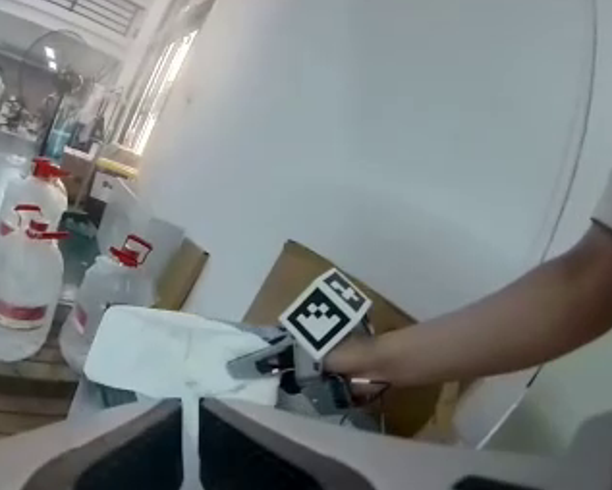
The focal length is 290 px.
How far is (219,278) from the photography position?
3.722 feet

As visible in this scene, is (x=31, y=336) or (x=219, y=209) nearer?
(x=31, y=336)

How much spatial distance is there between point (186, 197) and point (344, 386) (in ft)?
4.491

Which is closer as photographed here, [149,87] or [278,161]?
[278,161]

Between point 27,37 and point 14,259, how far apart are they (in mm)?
6741

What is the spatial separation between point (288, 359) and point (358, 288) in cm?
46.5

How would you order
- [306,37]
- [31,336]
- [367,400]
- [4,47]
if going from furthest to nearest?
[4,47], [306,37], [31,336], [367,400]

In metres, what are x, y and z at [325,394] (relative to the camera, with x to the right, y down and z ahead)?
(0.031, 0.175, 0.340)

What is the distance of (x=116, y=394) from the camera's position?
1.092 feet

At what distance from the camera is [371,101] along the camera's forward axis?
35.90 inches

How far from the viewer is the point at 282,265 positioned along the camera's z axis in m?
0.945

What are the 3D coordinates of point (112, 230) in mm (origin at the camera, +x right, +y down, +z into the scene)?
(-1178, -99, 1541)

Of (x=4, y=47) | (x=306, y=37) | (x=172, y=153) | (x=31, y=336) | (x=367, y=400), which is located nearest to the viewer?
(x=367, y=400)

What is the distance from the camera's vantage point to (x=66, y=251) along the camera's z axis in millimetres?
1393

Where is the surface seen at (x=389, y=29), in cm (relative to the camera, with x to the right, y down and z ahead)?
(32.9, -70.4, 91.7)

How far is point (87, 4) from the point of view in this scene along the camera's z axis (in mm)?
3727

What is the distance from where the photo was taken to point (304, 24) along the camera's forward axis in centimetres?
119.0

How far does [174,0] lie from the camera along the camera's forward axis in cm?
402.7

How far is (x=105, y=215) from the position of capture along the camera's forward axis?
1776mm

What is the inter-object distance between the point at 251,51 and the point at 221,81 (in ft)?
0.850

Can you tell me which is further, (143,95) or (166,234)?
(143,95)

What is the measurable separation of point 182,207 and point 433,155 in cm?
119.3

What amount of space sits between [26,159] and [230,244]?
3.750m
